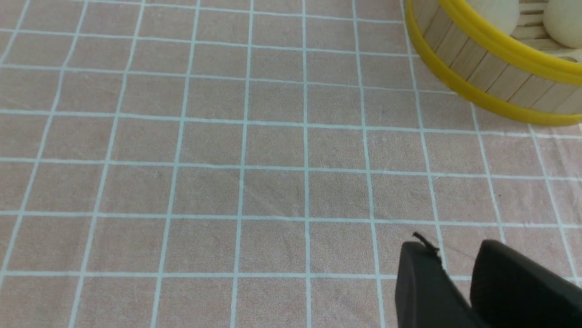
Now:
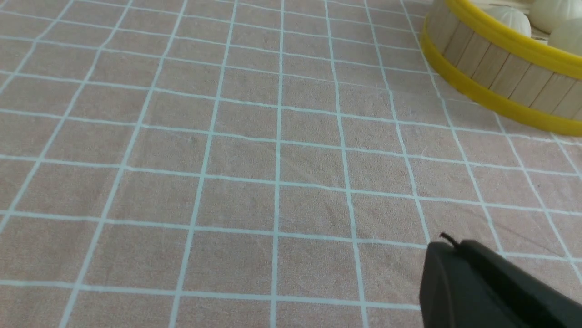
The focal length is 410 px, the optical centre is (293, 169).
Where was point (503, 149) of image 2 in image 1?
[472, 152]
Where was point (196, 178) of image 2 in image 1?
[163, 220]
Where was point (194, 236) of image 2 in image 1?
[162, 284]
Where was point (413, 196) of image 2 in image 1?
[369, 219]
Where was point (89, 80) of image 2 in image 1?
[56, 110]
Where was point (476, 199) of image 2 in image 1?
[431, 218]
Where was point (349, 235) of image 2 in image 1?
[303, 270]
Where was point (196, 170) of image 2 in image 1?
[162, 210]
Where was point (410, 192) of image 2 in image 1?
[367, 215]
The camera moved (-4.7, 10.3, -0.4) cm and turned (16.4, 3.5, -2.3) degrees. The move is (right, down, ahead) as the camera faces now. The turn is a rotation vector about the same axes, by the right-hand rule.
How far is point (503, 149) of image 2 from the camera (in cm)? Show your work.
In image 1: (472, 152)
Lens distortion: small
With the camera's turn undone = (472, 152) rotated by (-16.4, -3.5, 2.3) degrees = (446, 277)
Parallax in y = 277 - 149 = 128 px
Pixels from centre = 277 - 169 = 108 px
Depth = (focal length × move down - pixels from centre × move ahead) / parallax = (410 × 10.3 - 108 × (-0.4)) / 128 = (4223 - (-43.2)) / 128 = 4266.2 / 128 = 33.3 cm
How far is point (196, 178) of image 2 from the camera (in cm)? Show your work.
In image 1: (163, 220)
Lens distortion: small
With the camera's turn undone = (163, 220) rotated by (-16.4, -3.5, 2.3) degrees = (118, 343)
Parallax in y = 343 - 178 = 165 px
Pixels from centre = 343 - 169 = 174 px
Depth = (focal length × move down - pixels from centre × move ahead) / parallax = (410 × 10.3 - 174 × (-0.4)) / 165 = (4223 - (-69.6)) / 165 = 4292.6 / 165 = 26.0 cm
